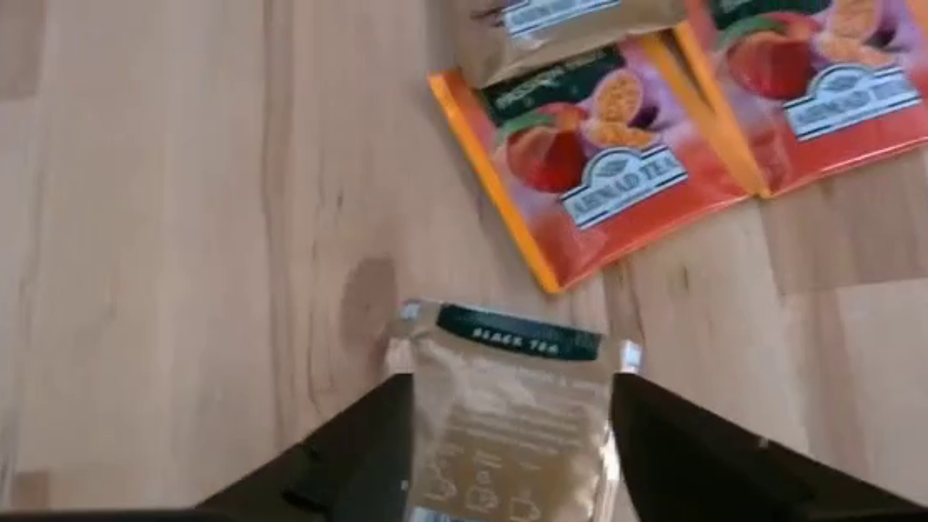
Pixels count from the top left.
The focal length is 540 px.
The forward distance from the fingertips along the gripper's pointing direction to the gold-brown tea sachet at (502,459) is 2.1 centimeters.
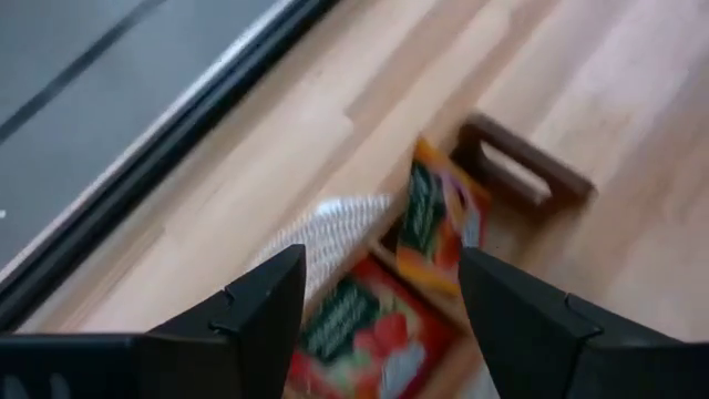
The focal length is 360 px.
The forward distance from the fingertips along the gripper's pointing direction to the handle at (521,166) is 6.9 centimeters.
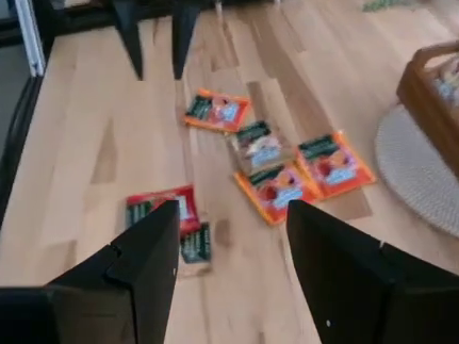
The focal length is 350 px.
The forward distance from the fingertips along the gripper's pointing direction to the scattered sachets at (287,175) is 25.3 centimeters.
